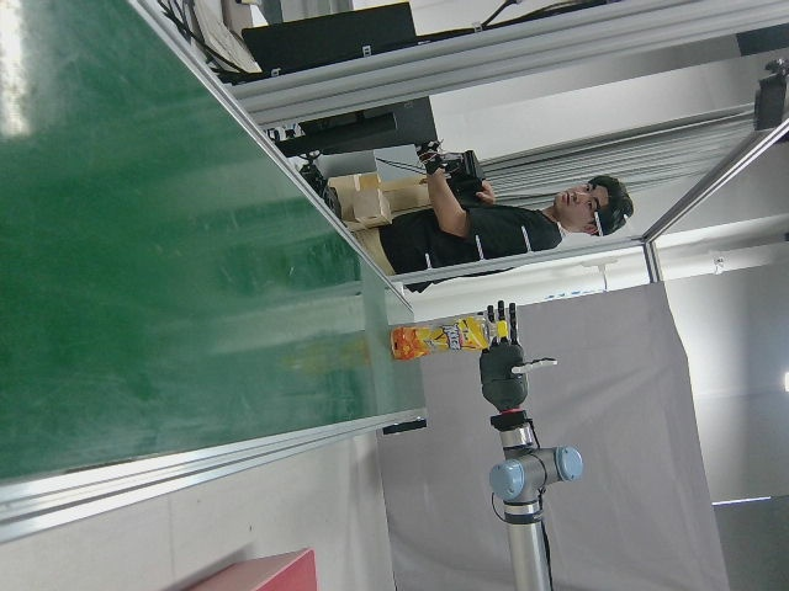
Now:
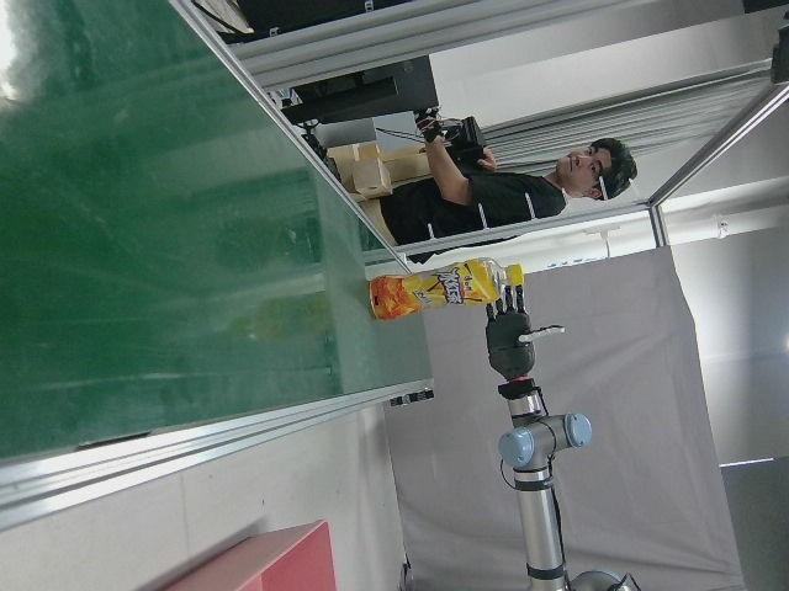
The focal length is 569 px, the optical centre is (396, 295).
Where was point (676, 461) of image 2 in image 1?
[668, 497]
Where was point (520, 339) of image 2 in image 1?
[513, 370]
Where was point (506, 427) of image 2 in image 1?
[497, 459]
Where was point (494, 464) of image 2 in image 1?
[486, 496]
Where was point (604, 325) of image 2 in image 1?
[598, 359]
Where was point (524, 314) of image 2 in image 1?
[517, 346]
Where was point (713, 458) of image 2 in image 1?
[705, 496]
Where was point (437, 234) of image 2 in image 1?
[434, 264]
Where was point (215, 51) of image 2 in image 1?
[213, 91]
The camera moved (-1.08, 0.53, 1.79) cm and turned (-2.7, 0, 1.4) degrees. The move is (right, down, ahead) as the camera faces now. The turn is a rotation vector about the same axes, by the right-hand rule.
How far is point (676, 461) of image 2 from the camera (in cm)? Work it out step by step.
Same point in image 1: (668, 497)
Lens distortion: small
Corrected for the turn = (668, 497) rotated by (2.7, 0, -1.4) degrees = (668, 461)
Disparity in x = 668 - 676 = -8 px, too small to triangulate
Estimated depth: about 158.2 cm
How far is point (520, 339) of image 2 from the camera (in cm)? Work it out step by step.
Same point in image 1: (513, 370)
Lens distortion: small
Corrected for the turn = (513, 370) rotated by (2.7, 0, -1.4) degrees = (514, 340)
Disparity in x = 514 - 520 = -6 px, too small to triangulate
Estimated depth: about 135.2 cm
